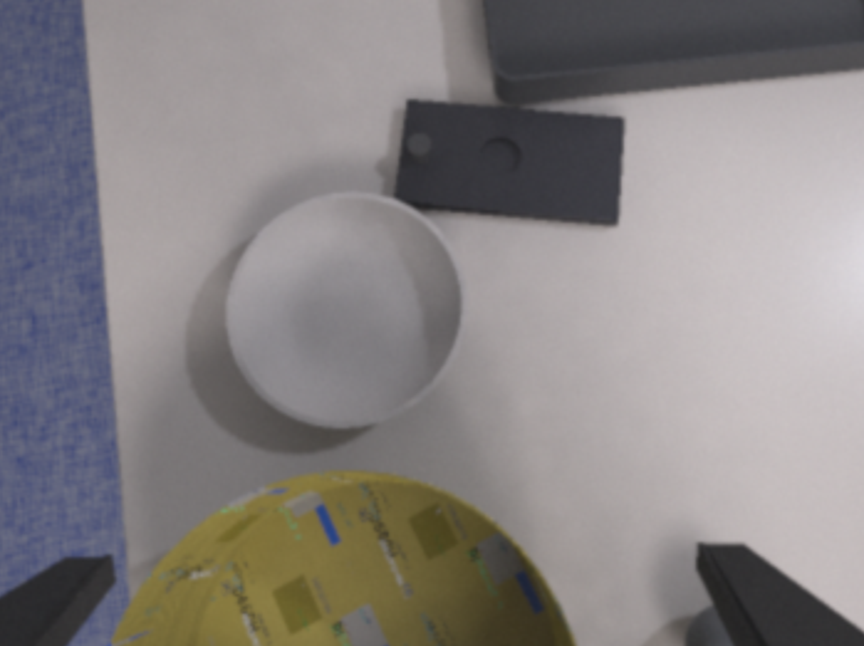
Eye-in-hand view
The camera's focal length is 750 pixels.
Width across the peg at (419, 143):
1.2 centimetres
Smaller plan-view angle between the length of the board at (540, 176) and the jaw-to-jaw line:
7°
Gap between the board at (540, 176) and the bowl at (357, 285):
1.3 centimetres
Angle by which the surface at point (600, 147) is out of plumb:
90°
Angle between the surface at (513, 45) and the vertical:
90°
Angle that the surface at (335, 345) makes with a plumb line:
90°
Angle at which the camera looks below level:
78°
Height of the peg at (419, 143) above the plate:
1.0 centimetres
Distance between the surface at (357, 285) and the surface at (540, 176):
11.1 centimetres
